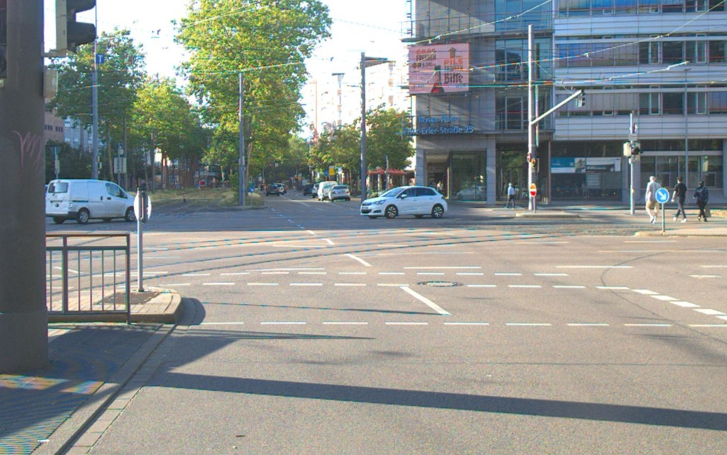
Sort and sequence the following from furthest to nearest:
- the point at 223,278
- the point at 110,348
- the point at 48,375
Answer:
the point at 223,278
the point at 110,348
the point at 48,375

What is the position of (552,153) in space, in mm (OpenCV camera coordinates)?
(13388, -5022, 63157)

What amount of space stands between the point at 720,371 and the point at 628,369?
2.61 ft

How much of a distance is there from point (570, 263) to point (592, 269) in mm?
1164

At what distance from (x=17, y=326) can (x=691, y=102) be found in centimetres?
6198

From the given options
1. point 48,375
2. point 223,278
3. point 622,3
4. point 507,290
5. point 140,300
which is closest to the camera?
point 48,375

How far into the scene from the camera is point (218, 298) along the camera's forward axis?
1217cm

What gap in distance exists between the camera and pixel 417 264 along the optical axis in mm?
17620

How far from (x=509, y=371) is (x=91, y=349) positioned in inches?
151

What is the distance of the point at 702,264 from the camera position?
58.7 ft

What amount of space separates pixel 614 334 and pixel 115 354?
5.18m

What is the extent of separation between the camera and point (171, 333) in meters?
9.36

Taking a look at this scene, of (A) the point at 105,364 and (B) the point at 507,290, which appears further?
(B) the point at 507,290

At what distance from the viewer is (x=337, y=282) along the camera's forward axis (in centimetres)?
1428

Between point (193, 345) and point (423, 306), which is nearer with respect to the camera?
point (193, 345)

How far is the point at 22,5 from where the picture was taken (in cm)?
711

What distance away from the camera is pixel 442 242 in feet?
79.6

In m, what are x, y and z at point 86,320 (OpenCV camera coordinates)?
(-3.13, 1.01, 9.97)

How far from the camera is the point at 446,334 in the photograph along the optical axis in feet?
30.9

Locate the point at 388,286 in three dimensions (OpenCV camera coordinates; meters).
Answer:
(0.39, 0.87, 13.99)

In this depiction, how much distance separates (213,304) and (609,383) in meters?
5.90

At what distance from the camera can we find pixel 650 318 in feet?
35.4

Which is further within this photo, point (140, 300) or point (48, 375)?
point (140, 300)
